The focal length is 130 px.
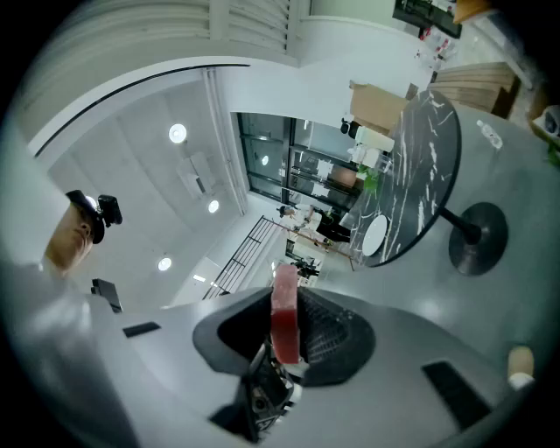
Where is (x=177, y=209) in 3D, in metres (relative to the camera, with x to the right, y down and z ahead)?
(-4.056, -0.527, 4.244)

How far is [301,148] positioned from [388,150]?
365.3 centimetres

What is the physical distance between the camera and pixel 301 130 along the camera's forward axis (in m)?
3.226

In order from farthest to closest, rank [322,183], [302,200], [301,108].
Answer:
[302,200]
[322,183]
[301,108]

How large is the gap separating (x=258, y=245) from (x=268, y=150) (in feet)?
12.626

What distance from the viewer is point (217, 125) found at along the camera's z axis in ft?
10.913

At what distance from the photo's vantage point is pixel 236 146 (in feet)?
13.920

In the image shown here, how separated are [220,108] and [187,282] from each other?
7041 millimetres

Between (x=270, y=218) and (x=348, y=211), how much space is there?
3684 millimetres

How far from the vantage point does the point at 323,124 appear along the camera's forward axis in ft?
9.257

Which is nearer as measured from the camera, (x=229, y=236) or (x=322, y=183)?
(x=322, y=183)

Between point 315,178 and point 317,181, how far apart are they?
109mm

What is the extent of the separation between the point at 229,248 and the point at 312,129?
218.84 inches

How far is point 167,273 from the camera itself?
13.906 feet

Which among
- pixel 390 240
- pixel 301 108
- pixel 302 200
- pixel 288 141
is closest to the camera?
pixel 390 240

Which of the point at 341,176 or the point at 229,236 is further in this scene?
the point at 229,236

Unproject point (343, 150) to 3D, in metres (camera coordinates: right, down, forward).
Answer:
(1.617, -1.967, 3.094)

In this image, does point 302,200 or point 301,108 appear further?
point 302,200

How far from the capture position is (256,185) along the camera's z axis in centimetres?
609.9

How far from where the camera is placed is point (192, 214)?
5003 millimetres

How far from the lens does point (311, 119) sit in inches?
102.08

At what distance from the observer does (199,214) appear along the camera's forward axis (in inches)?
209.85

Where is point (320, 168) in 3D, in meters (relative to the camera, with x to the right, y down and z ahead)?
(1.169, -1.711, 3.850)
